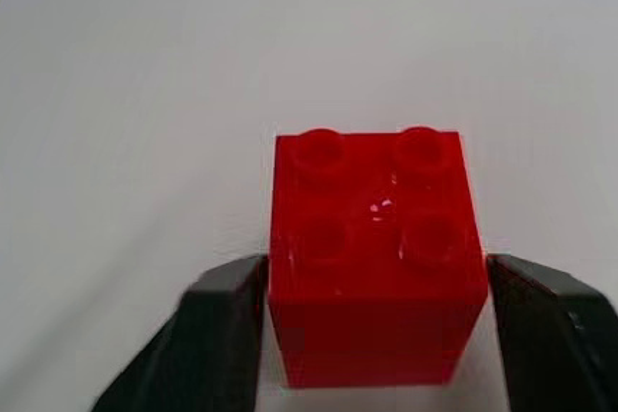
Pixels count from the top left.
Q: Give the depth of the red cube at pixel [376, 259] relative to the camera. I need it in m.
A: Approximately 0.087 m
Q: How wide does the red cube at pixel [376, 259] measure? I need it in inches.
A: Approximately 1.3 in
